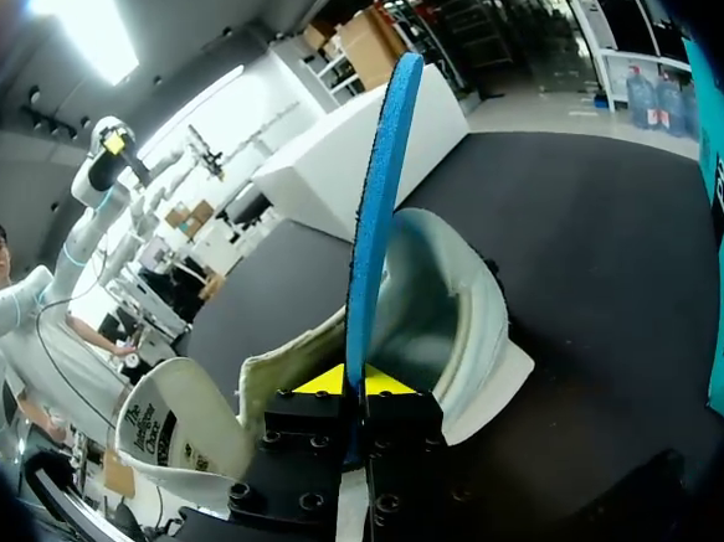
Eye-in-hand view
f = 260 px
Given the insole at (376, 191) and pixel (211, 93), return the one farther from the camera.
pixel (211, 93)
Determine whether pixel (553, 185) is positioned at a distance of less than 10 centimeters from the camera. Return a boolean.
false
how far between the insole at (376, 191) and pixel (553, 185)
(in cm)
25.7
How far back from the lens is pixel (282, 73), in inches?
145.1
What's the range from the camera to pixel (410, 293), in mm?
135
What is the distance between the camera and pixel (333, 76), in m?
3.893
